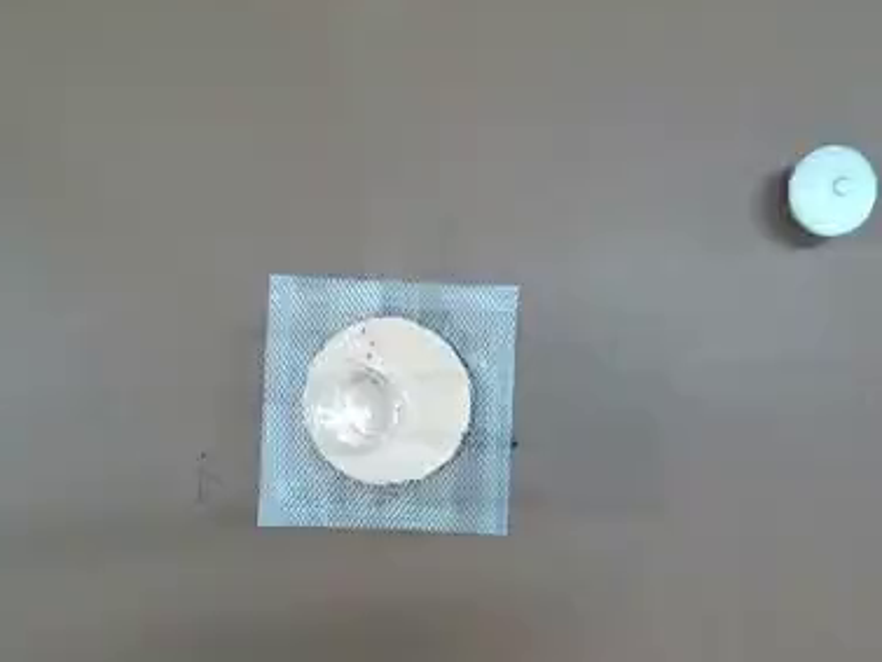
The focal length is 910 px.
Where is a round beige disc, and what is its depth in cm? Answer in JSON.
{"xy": [387, 401], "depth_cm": 44.5}
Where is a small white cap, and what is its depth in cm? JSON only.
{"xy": [834, 185], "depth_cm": 53.5}
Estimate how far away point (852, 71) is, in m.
0.558
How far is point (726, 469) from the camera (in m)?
0.579
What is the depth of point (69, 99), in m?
0.568
